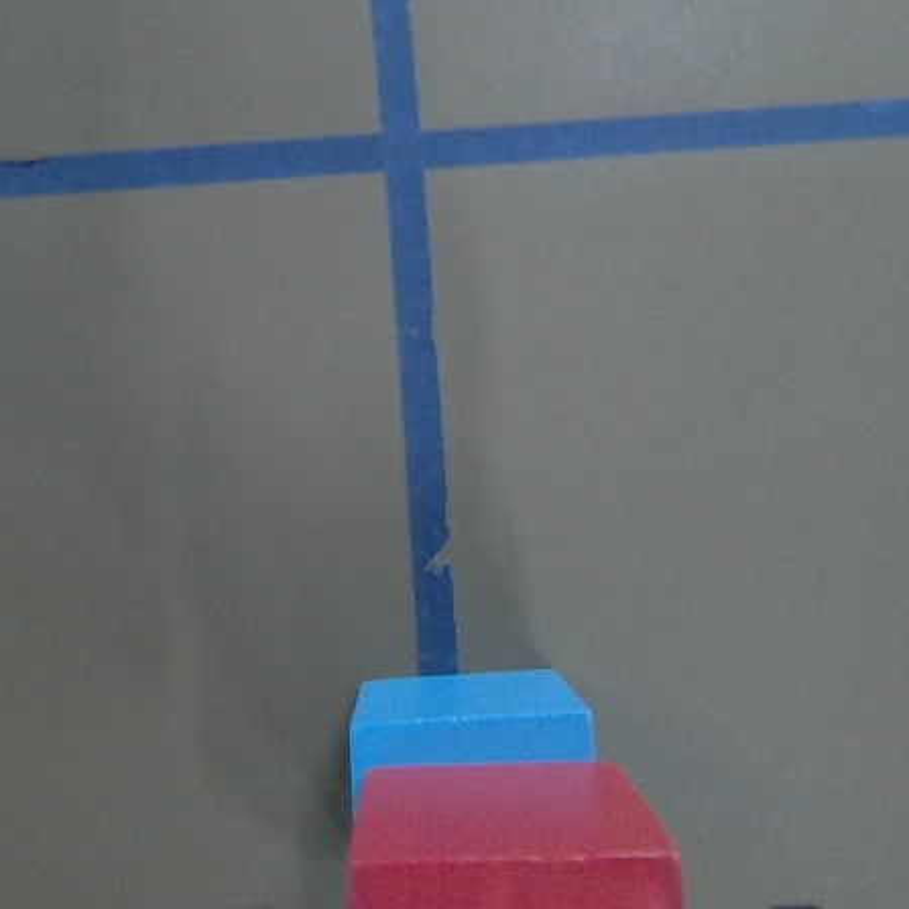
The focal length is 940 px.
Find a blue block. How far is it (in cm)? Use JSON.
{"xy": [478, 726], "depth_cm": 19.1}
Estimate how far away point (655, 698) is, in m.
0.234
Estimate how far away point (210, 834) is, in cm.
22.7
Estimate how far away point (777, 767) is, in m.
0.234
